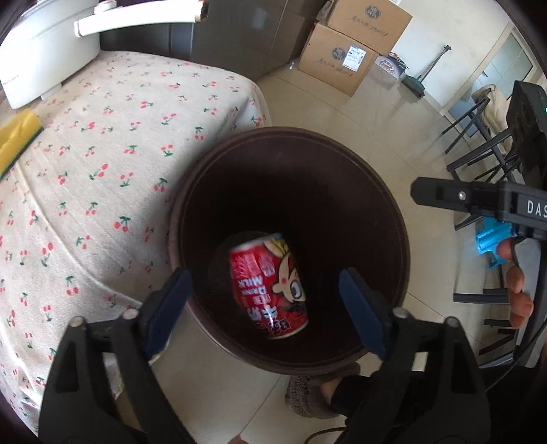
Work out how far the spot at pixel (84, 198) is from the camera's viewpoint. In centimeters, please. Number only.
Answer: 11.3
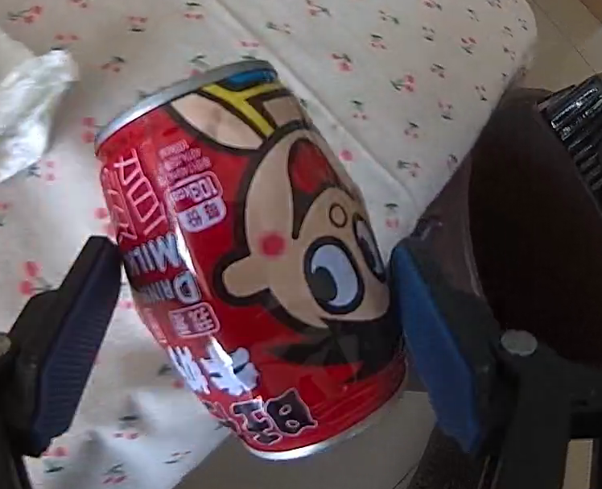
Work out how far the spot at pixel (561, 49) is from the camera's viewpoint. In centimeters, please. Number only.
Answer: 90.3
